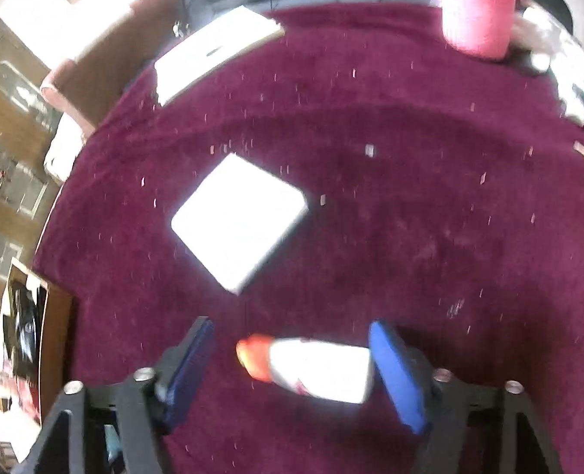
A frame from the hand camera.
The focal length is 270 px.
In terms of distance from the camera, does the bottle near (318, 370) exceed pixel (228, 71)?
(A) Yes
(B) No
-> B
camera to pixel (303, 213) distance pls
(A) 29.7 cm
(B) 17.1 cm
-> B
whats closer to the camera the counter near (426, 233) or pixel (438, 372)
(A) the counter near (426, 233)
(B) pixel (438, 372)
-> B
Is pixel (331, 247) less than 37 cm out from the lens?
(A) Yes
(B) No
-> A
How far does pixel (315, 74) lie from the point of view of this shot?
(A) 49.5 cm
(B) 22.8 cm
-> B
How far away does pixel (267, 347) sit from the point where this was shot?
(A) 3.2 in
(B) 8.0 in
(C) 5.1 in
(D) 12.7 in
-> C
